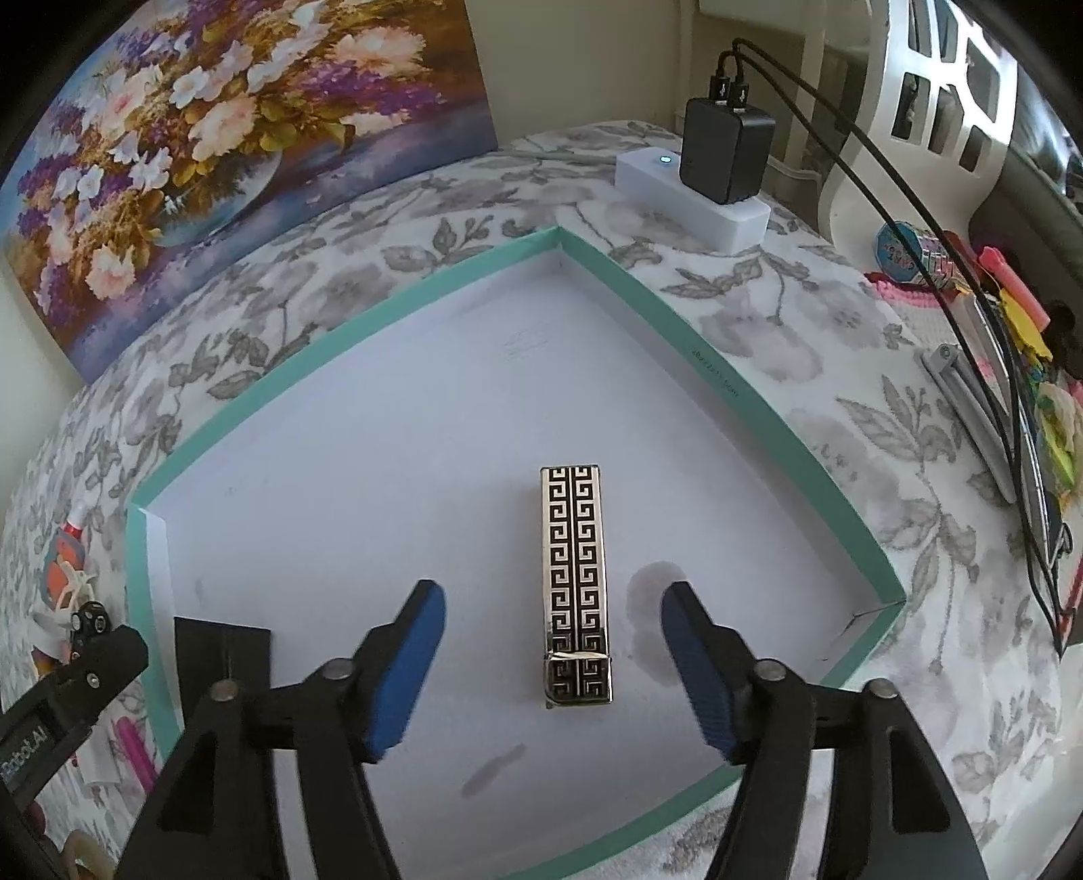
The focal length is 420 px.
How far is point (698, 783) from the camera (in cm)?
9.9
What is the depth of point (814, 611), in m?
0.127
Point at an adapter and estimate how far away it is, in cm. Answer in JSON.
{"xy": [725, 152], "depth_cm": 16.5}
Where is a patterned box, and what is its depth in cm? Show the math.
Pixel: (576, 583)
Edge pixels: (545, 587), (605, 584)
Apparent size = sqrt((605 - 545)^2 + (587 - 584)^2) = 60 px
Actual size: about 1.9 cm
Depth = focal length * actual size / apparent size = 420 * 1.9 / 60 = 13.3 cm
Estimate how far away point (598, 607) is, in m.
0.123
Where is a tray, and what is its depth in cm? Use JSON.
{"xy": [774, 425], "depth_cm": 13.5}
